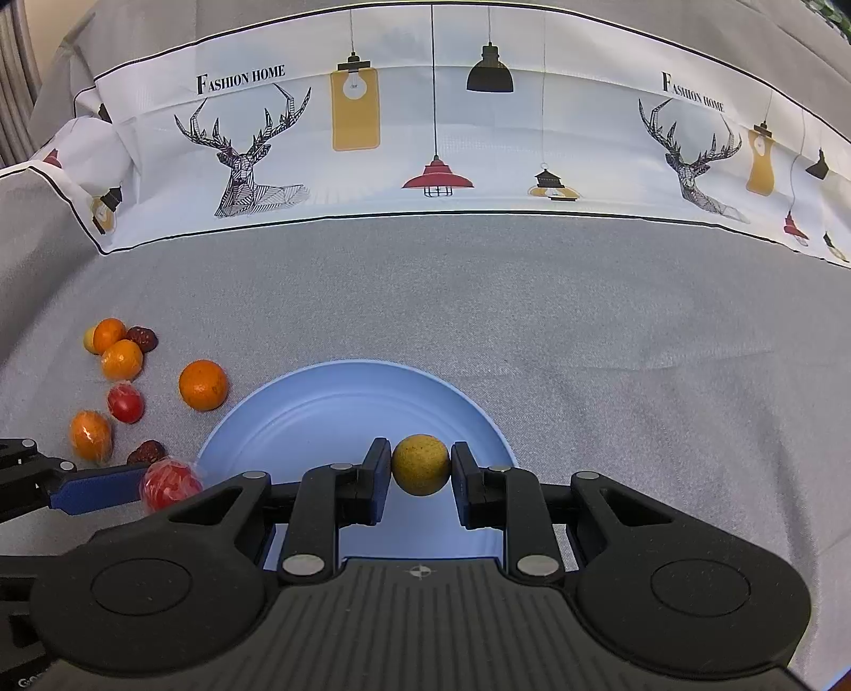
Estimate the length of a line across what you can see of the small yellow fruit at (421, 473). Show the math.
Actual size ≈ 2.2 cm
Opposite edges: (421, 434), (421, 496)
Size in pixels = 496 − 434 = 62 px
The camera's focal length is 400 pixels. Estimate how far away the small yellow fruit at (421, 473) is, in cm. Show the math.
Distance from the camera = focal length × actual size ÷ size in pixels = 400 × 2.2 ÷ 62 = 14.2 cm
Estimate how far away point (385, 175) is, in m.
0.448
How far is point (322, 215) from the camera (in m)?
0.413
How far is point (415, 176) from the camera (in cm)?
44.7
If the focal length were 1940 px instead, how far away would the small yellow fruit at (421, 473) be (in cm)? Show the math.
Distance from the camera = focal length × actual size ÷ size in pixels = 1940 × 2.2 ÷ 62 = 68.8 cm
